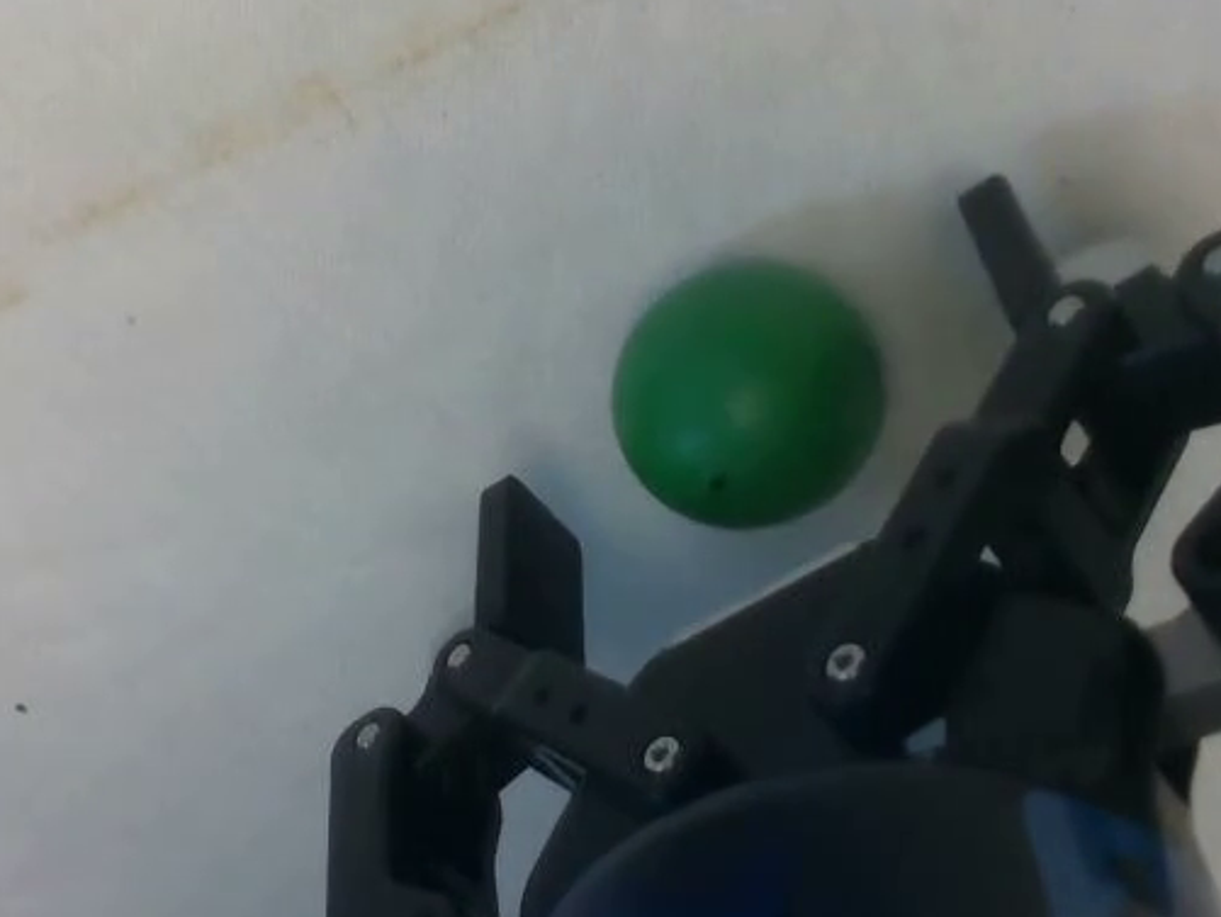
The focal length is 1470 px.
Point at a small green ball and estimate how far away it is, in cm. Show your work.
Position in the image: (750, 402)
Edge pixels: (653, 492), (845, 299)
Span in the image = sqrt((845 - 653)^2 + (492 - 299)^2) = 272 px
Physical span ≈ 4.2 cm
Depth = focal length * physical span / span in the image = 1470 * 4.2 / 272 = 22.7 cm
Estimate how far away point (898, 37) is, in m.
0.22
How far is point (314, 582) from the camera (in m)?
0.31
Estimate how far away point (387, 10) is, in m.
0.23
